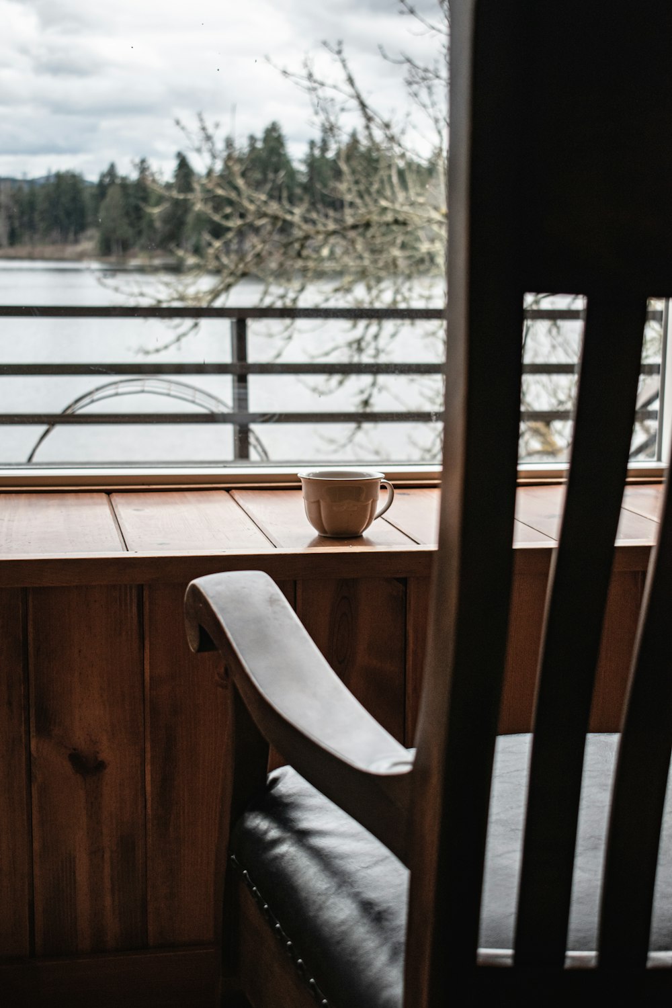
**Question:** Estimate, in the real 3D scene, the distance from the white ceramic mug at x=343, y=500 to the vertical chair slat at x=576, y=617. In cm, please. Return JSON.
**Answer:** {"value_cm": 85.9}

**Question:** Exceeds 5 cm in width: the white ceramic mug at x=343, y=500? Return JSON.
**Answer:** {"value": true}

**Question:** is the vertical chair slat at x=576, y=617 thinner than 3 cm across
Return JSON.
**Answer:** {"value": false}

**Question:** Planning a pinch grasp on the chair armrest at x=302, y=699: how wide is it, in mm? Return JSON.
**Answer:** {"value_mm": 82}

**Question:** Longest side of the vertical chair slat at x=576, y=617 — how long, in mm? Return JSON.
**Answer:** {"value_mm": 537}

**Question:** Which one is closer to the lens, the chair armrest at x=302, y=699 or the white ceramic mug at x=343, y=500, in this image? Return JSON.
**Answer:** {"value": "chair armrest"}

